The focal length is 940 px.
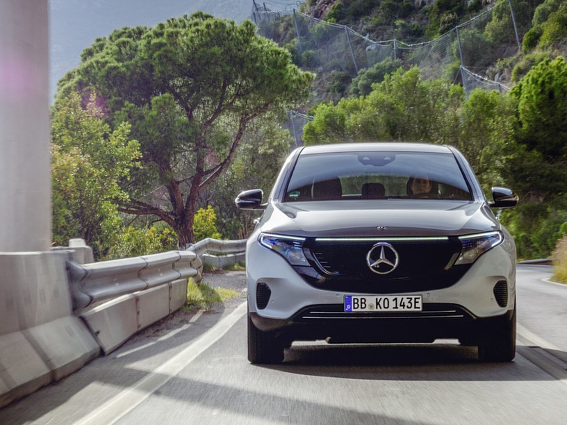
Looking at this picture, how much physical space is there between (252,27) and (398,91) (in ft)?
65.6

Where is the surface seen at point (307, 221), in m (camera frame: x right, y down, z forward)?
(0.17, 0.06, 6.66)

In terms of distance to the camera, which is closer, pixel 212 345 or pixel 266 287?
pixel 266 287

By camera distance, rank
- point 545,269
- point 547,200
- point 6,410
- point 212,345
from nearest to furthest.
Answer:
point 6,410 < point 212,345 < point 545,269 < point 547,200

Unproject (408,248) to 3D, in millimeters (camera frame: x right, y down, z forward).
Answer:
(844, 247, 6321)

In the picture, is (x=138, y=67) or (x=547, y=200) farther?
(x=547, y=200)

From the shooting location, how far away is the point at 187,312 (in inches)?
443

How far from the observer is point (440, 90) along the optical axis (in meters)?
54.6

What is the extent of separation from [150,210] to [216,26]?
7527 millimetres

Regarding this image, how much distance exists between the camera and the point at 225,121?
38359 millimetres

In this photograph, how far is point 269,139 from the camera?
49130 mm

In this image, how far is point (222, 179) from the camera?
5018 centimetres

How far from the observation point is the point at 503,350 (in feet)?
21.6

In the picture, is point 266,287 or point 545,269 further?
point 545,269

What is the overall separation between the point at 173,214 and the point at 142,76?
5463mm

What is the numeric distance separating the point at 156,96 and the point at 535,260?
1799 cm

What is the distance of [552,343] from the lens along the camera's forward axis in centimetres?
794

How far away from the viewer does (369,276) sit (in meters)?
6.30

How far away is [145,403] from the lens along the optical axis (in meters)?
5.40

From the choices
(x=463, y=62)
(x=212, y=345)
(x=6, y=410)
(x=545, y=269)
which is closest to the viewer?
(x=6, y=410)

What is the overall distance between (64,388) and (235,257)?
60.1ft

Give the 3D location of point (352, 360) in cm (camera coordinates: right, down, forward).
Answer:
(52, 112, 710)

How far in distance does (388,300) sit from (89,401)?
6.71 ft
